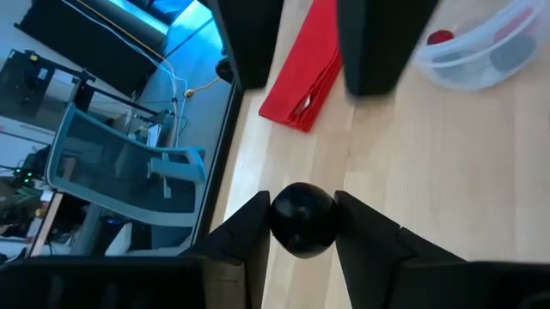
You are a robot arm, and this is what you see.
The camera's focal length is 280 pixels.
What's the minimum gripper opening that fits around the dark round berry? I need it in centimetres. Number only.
2.4
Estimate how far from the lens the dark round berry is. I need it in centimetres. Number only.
8.8
